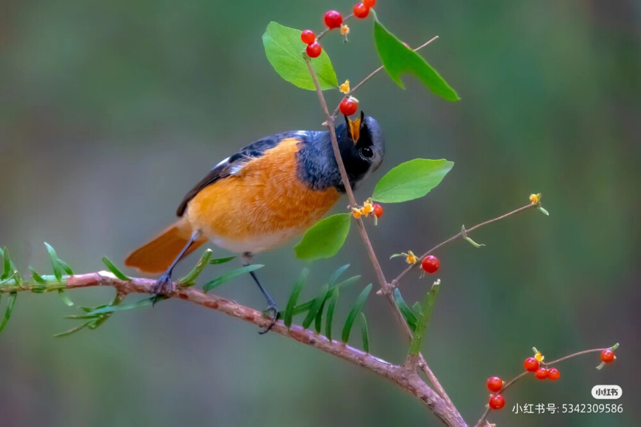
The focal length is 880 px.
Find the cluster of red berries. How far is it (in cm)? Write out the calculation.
Location: (538, 374)
Endpoints: (490, 390), (611, 349)
Size in pixels = √((611 − 490)² + (390 − 349)²) = 128 px
True size ≈ 5.0 cm
Distance = focal length × true size / size in pixels = 880 × 5.0 / 128 = 34.4 cm
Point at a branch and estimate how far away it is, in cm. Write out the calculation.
Location: (369, 247)
Endpoints: (305, 55), (461, 424)
Size in pixels = √((461 − 305)² + (424 − 55)²) = 401 px
True size ≈ 15.0 cm
Distance = focal length × true size / size in pixels = 880 × 15.0 / 401 = 32.9 cm
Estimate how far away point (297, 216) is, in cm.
47.1
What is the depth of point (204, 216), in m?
0.49
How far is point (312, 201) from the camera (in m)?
0.47
